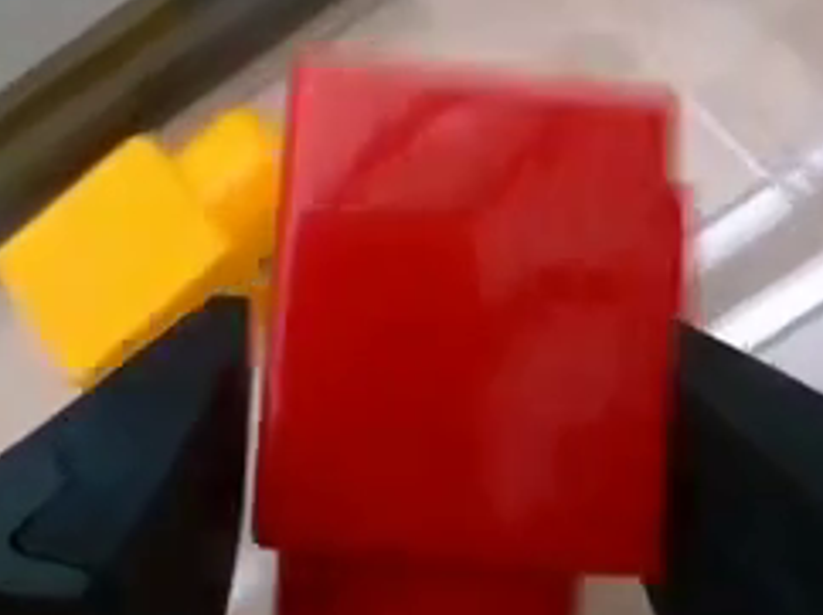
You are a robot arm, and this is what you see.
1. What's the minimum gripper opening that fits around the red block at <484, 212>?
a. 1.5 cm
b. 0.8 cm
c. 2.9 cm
c
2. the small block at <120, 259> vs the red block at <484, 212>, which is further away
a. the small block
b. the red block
a
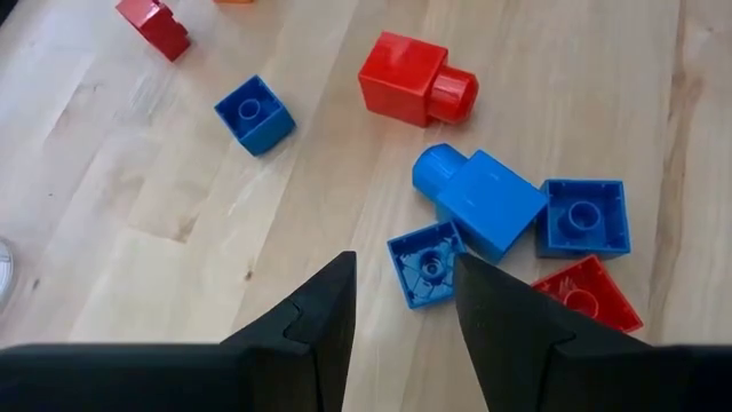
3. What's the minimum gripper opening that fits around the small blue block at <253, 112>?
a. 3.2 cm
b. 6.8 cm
a
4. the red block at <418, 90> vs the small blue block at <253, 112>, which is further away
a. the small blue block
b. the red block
a
